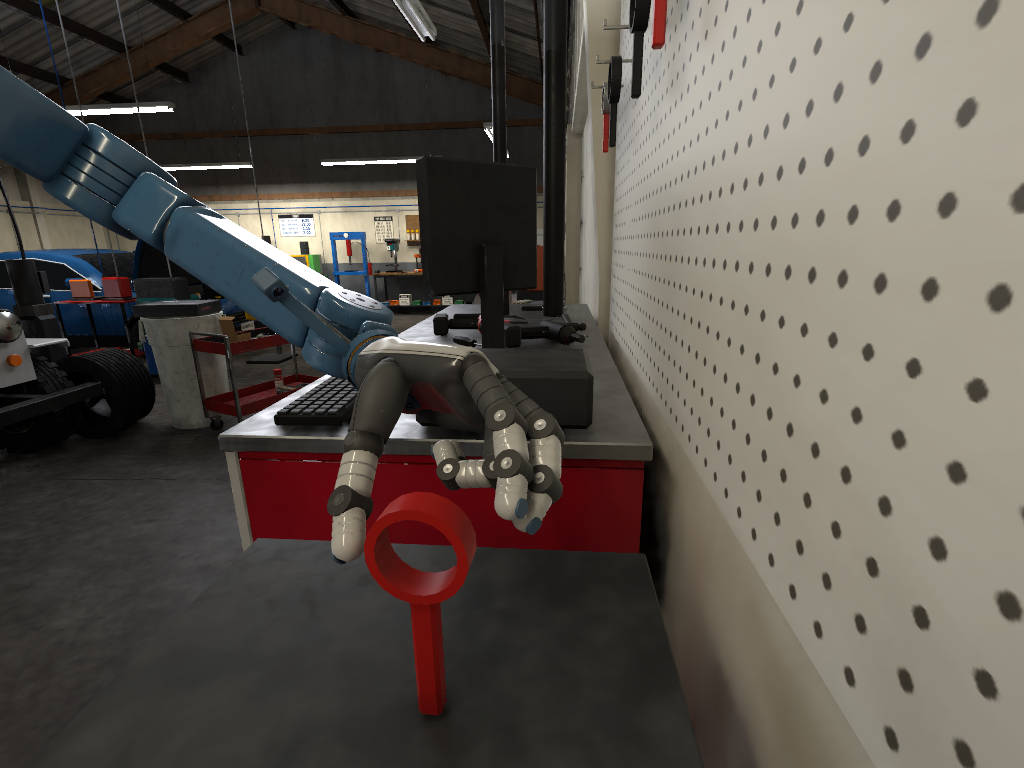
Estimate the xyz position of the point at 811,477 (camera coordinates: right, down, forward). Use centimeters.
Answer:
(20.7, 6.5, 34.4)

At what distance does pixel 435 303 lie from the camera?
34.998 feet

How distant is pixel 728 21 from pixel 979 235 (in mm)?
450

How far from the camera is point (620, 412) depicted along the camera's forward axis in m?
0.911

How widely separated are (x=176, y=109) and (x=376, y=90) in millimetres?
4512

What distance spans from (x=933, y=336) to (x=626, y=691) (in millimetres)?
314

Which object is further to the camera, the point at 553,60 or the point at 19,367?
the point at 19,367

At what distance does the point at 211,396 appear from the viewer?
415.1 centimetres

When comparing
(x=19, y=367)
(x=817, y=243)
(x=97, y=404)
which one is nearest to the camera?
(x=817, y=243)

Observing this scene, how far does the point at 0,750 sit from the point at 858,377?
7.772 feet

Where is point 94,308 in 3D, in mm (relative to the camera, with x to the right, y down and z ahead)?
(-5401, -977, 6435)

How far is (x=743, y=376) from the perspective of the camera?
18.56 inches

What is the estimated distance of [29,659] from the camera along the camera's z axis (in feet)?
5.952

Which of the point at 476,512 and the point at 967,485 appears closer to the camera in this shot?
the point at 967,485

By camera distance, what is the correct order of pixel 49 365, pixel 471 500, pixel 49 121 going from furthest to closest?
pixel 49 365
pixel 471 500
pixel 49 121

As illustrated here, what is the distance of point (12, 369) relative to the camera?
130.61 inches

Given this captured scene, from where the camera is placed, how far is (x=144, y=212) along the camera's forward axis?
61.6cm

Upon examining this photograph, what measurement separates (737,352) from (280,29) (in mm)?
13136

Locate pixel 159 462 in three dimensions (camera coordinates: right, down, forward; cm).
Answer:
(-247.0, 55.0, 348.7)

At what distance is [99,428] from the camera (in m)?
3.881

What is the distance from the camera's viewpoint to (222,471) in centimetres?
332.9

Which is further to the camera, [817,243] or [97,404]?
[97,404]

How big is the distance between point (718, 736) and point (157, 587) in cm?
245.6
